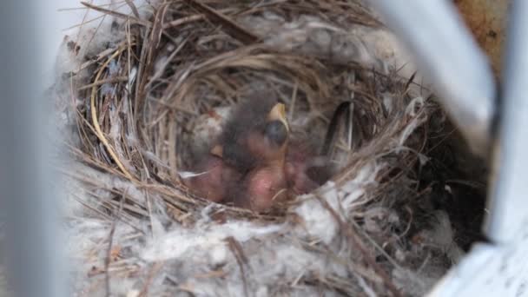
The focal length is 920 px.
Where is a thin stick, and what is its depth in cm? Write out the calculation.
Position in the image: (97, 122)
Edges: (102, 64), (127, 177)
Span in pixels = √((127 − 102)² + (177 − 64)²) = 116 px
True span ≈ 3.7 cm
Depth = focal length × true span / span in pixels = 920 × 3.7 / 116 = 29.3 cm
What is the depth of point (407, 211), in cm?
27.0
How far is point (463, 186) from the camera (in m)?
0.276
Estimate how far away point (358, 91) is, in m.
0.321
